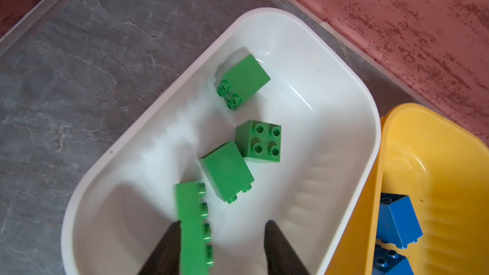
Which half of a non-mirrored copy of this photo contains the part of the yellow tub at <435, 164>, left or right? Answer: right
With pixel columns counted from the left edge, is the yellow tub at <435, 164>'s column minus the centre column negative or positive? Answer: positive
